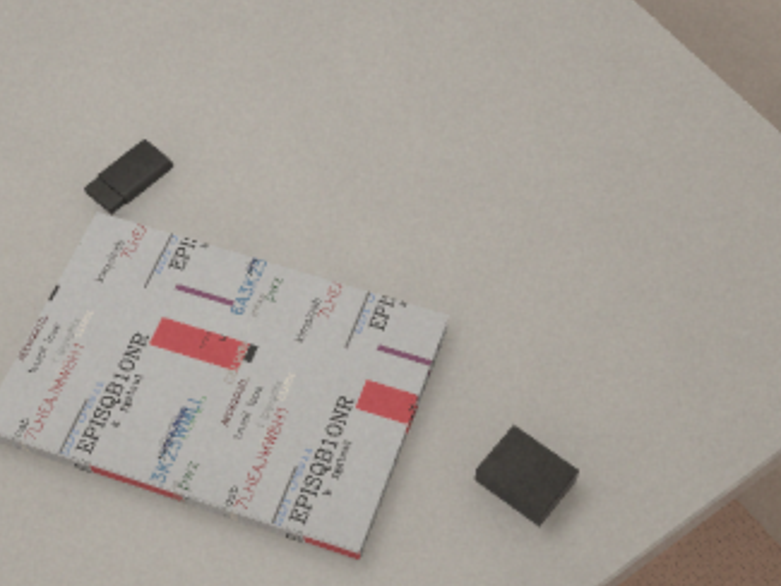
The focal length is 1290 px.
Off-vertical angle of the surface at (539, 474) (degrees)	90
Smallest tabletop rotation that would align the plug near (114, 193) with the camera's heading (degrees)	44
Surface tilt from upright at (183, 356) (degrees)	90
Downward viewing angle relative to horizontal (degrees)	58
